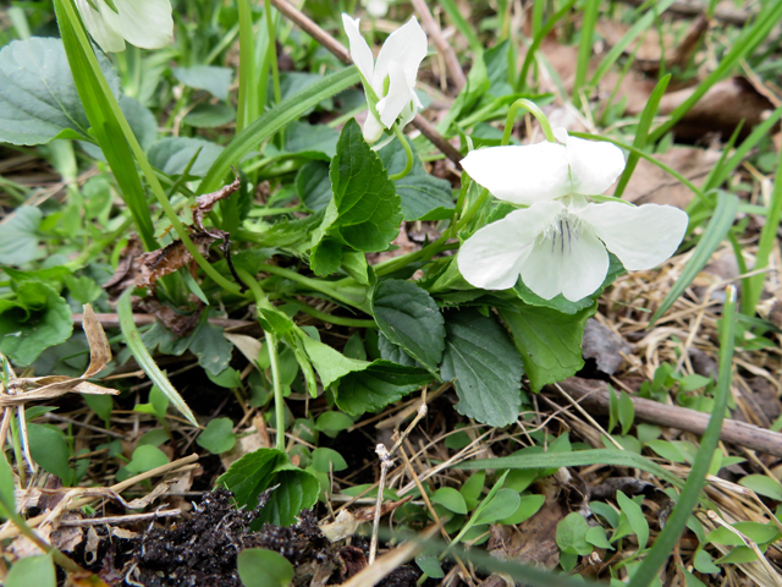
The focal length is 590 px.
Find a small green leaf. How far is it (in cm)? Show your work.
Pixel: (482, 368)
Edges: (461, 311), (504, 424)
Size in the image = √((504 - 461)² + (424 - 311)²) = 121 px
Actual size ≈ 1.3 cm
Depth = focal length · actual size / size in the image = 590 · 1.3 / 121 = 6.3 cm
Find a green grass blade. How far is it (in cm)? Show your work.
Pixel: (573, 461)
Edges: (453, 466), (683, 483)
Size in the image = √((683 - 453)² + (483 - 466)²) = 231 px
Actual size ≈ 2.3 cm
Depth = focal length · actual size / size in the image = 590 · 2.3 / 231 = 5.9 cm
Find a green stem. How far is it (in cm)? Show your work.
Pixel: (273, 355)
Edges: (248, 272), (282, 450)
Size in the image = √((282 - 248)² + (450 - 272)²) = 181 px
Actual size ≈ 2.1 cm
Depth = focal length · actual size / size in the image = 590 · 2.1 / 181 = 6.8 cm
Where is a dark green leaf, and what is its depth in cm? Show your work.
Pixel: (359, 197)
Edges: (351, 120), (365, 251)
Size in the image = √((365 - 351)² + (251 - 120)²) = 132 px
Actual size ≈ 1.3 cm
Depth = focal length · actual size / size in the image = 590 · 1.3 / 132 = 5.8 cm
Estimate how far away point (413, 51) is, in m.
0.06
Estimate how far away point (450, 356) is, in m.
0.07
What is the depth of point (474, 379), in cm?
6.3
